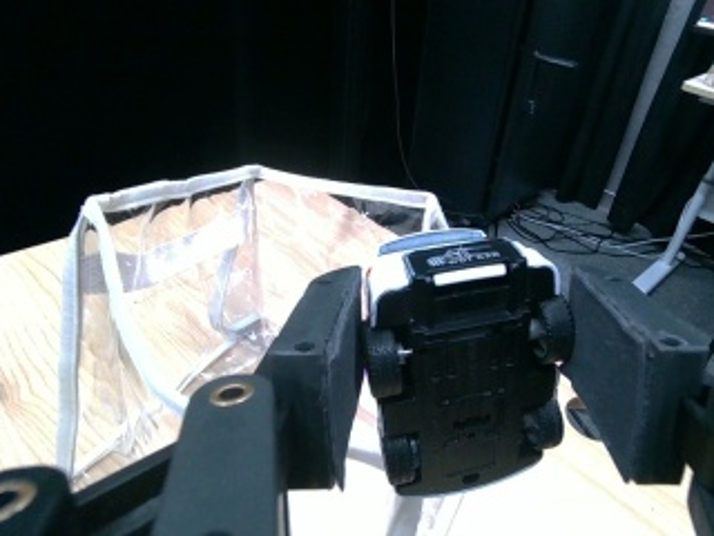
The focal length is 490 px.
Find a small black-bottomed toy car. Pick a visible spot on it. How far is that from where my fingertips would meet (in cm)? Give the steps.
Where the fingertips would meet: pixel (463, 296), depth: about 11.2 cm
Small black-bottomed toy car: pixel (469, 327), depth: about 9.1 cm
Ahead = object depth - fingertip depth = 9.1 - 11.2 = -2.1 cm
Right of the fingertips: about -0.1 cm
Down from the fingertips: about 0.5 cm
Total distance = sqrt(ahead^2 + right^2 + down^2) = sqrt((-2.1)^2 + (-0.1)^2 + 0.5^2) = 2.2 cm
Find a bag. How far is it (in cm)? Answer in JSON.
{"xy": [201, 251], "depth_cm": 37.0}
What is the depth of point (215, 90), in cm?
143.4
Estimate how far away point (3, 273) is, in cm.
48.2
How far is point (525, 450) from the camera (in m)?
0.106
